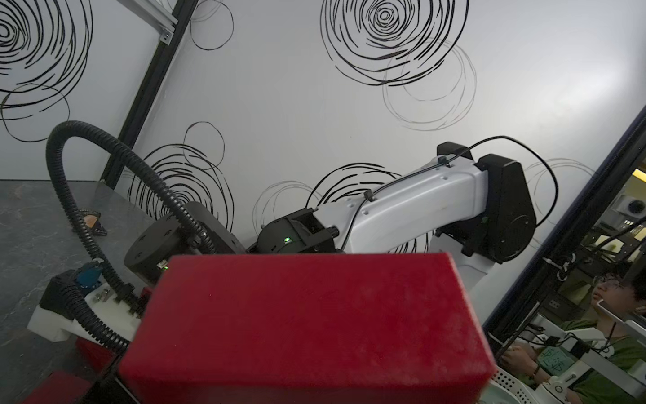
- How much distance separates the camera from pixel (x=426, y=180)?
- About 32.3 centimetres.
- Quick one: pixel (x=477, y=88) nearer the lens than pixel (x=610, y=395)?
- yep
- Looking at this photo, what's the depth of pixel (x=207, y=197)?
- 78.8 centimetres or so.
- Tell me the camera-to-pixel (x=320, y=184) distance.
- The camera is 74.9 centimetres from pixel (x=320, y=184).
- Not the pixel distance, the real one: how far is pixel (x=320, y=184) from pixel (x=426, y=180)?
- That's roughly 44.2 centimetres.
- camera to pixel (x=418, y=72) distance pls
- Roughly 70.9 centimetres from the viewpoint.
